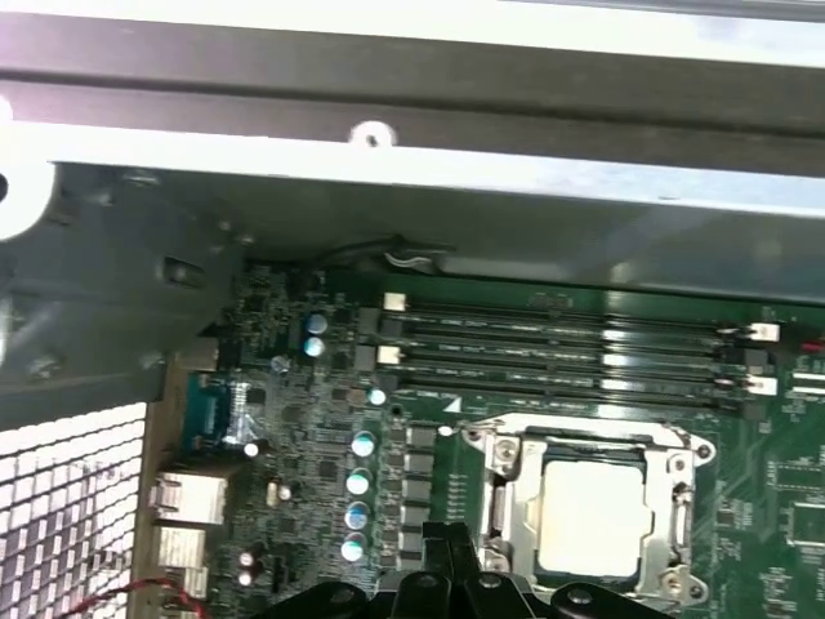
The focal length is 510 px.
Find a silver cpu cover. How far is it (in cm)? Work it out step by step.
Position in the image: (588, 497)
Opposite edges: (484, 503), (691, 517)
Apparent size = √((691 − 484)² + (517 − 503)²) = 207 px
Actual size ≈ 8.2 cm
Distance = focal length × actual size / apparent size = 510 × 8.2 / 207 = 20.2 cm
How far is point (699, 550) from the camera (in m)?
0.205
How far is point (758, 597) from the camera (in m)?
0.203
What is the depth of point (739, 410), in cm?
19.3
